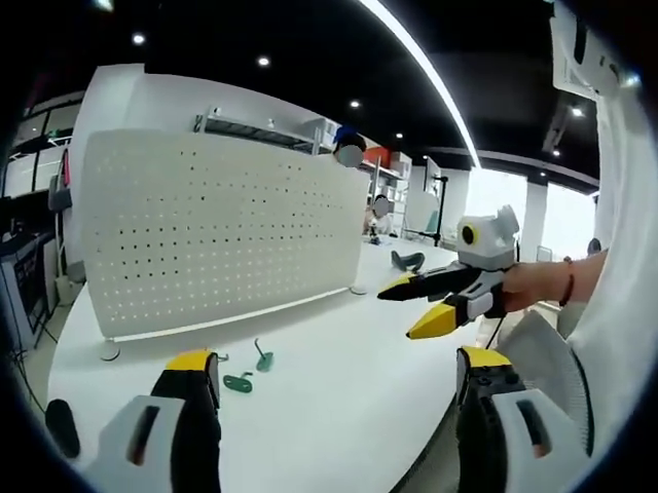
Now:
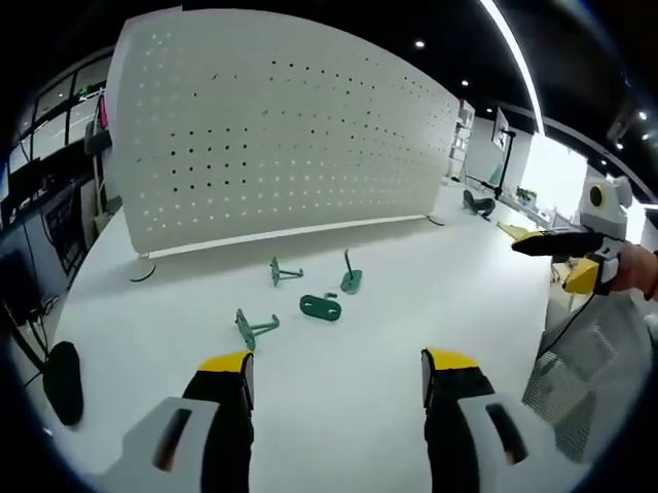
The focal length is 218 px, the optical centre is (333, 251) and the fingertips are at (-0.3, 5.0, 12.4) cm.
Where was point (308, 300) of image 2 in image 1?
[228, 378]
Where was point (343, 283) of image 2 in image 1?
[258, 364]
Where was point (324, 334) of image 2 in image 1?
[242, 406]
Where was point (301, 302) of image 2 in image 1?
[224, 380]
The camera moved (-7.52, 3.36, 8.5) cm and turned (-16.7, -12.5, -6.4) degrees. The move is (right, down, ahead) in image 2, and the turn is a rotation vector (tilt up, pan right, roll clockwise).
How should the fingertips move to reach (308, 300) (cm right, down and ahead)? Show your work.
In image 1: (228, 378)
Lens distortion: too large to triangulate
Depth by eye ~ 22.5 cm
Right of the camera = (x - centre x) * depth / focal length = (308 - 333) * 22.5 / 218 = -2.6 cm
Down from the camera = (y - centre y) * depth / focal length = (300 - 251) * 22.5 / 218 = 5.1 cm
From the fingertips = (right, down, depth) - fingertips = (-2.6, 5.1, 22.5) - (-0.3, 5.0, 12.4) = (-2.3, 0.1, 10.1) cm
Between the fingers? no
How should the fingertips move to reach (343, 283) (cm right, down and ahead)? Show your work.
In image 1: (258, 364)
Lens distortion: too large to triangulate
Depth by eye ~ 28.2 cm
Right of the camera = (x - centre x) * depth / focal length = (343 - 333) * 28.2 / 218 = 1.3 cm
Down from the camera = (y - centre y) * depth / focal length = (283 - 251) * 28.2 / 218 = 4.1 cm
From the fingertips = (right, down, depth) - fingertips = (1.3, 4.1, 28.2) - (-0.3, 5.0, 12.4) = (1.6, -0.9, 15.8) cm
Between the fingers? no
